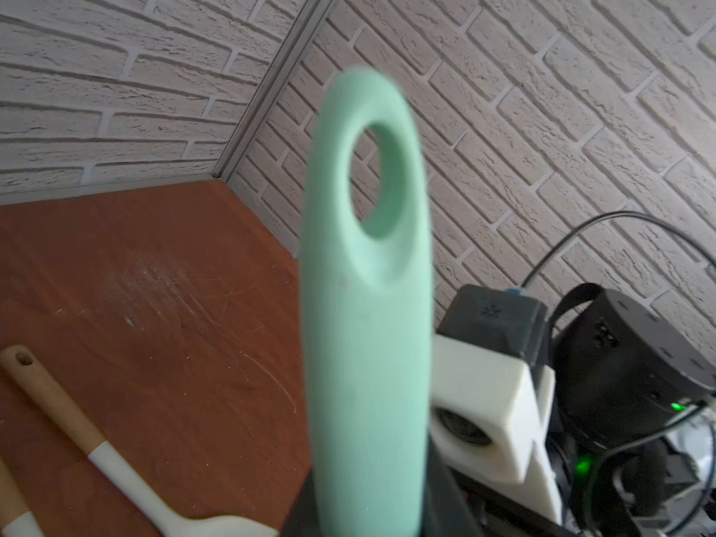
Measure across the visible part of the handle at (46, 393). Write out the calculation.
Real size ≈ 10.5 cm
Edges: (6, 348), (95, 448)
Size in the image = √((95 - 6)² + (448 - 348)²) = 134 px
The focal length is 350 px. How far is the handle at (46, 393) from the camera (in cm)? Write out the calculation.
Depth = focal length · real size / size in the image = 350 · 10.5 / 134 = 27.4 cm
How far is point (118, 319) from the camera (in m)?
0.337
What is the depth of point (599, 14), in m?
0.488
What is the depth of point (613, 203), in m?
0.554
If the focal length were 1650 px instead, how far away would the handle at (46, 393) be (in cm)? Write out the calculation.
Depth = focal length · real size / size in the image = 1650 · 10.5 / 134 = 129.3 cm
